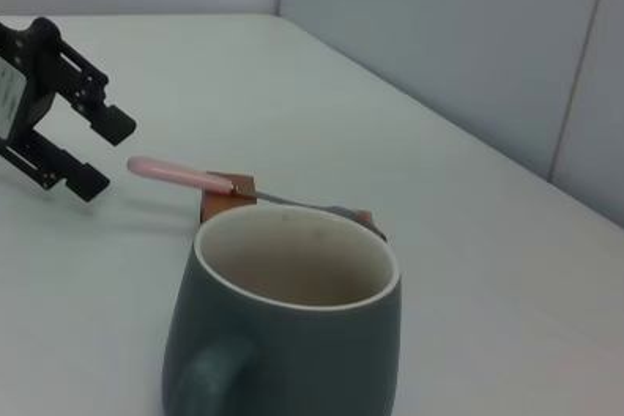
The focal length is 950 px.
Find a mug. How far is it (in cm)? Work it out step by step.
Location: (279, 366)
Endpoints: (165, 355), (398, 366)
Size in the image = sqrt((398 - 165)^2 + (366 - 355)^2) = 233 px
Real size: about 8.9 cm
Distance = focal length * real size / size in the image = 950 * 8.9 / 233 = 36.3 cm
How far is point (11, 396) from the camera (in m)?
0.402
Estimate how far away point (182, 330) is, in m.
0.361
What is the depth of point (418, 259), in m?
0.555
